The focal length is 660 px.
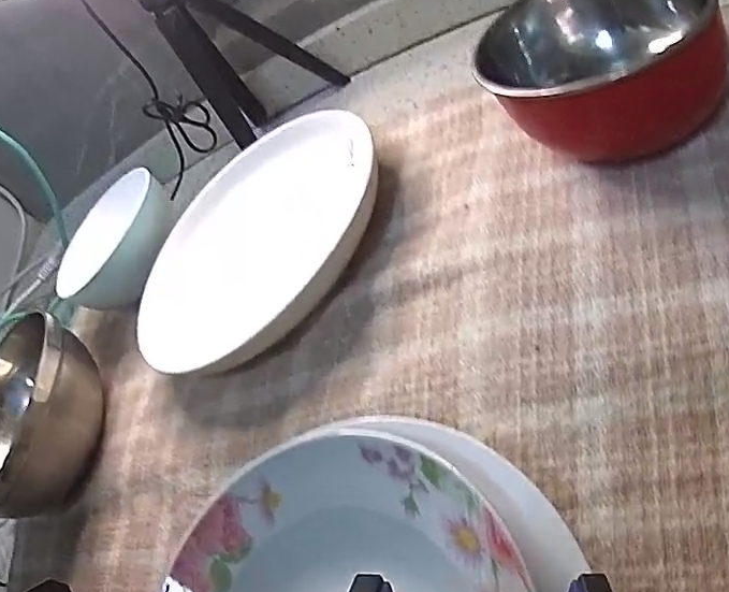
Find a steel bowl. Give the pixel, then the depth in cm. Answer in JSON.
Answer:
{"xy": [29, 416], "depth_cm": 35.5}

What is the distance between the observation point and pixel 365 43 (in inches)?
20.39

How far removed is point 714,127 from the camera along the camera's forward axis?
24.8 cm

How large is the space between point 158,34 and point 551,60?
39.4 centimetres

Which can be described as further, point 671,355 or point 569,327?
point 569,327

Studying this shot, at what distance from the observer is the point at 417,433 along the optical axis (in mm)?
220

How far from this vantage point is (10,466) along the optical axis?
1.146 ft

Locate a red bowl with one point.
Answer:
(608, 58)

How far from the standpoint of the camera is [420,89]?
46.9 cm

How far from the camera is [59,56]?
56.7 centimetres

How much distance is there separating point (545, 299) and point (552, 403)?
0.044 m

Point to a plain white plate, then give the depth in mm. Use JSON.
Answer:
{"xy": [259, 241], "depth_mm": 416}

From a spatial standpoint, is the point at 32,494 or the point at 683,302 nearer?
the point at 683,302

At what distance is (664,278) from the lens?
0.224m

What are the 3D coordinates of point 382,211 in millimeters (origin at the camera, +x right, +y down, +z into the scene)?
(9, -45, 350)

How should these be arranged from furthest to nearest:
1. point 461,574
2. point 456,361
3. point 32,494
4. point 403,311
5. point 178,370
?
point 32,494, point 178,370, point 403,311, point 456,361, point 461,574

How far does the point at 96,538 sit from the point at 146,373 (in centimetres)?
11.2

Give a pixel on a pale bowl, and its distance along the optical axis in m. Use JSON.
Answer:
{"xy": [111, 235], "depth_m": 0.451}

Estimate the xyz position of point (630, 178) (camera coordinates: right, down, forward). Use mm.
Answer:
(109, -52, 260)

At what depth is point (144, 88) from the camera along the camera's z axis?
59.8 cm

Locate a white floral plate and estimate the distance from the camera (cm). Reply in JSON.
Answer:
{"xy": [538, 523], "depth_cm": 17.7}

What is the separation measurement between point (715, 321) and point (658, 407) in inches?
1.45
